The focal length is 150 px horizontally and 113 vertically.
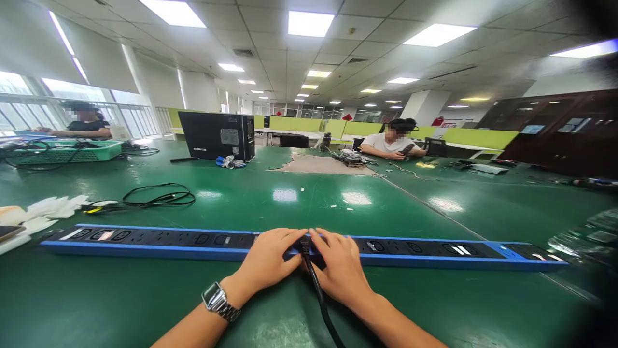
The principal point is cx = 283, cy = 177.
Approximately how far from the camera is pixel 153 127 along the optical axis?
4.715 m

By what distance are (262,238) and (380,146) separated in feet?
6.298

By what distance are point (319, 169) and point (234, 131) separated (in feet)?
1.995

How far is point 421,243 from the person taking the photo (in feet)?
1.165

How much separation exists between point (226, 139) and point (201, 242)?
2.701 feet

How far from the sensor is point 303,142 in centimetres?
216.8

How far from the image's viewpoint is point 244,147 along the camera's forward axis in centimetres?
95.9

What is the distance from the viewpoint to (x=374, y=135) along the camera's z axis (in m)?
1.663

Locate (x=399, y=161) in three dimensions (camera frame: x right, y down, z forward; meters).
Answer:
(1.148, -0.209, 1.495)

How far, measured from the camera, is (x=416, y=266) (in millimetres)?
311

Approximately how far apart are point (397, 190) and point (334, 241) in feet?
2.070

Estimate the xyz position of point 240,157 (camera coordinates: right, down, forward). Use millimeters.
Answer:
(-285, -174, 1012)

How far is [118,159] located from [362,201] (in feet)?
4.810

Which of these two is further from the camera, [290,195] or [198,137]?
[198,137]

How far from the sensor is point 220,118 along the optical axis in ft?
2.857

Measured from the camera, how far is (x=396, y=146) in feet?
5.464

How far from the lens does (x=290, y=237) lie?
28.5 centimetres

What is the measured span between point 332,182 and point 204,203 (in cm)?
58.6

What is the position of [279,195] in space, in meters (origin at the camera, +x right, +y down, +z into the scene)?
(-0.015, 0.095, 0.606)
